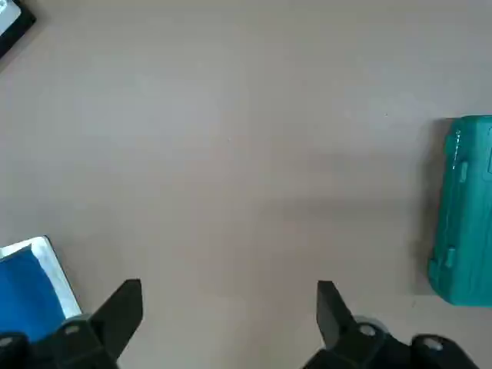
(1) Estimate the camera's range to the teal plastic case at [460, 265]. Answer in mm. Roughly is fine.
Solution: Approx. 528 mm
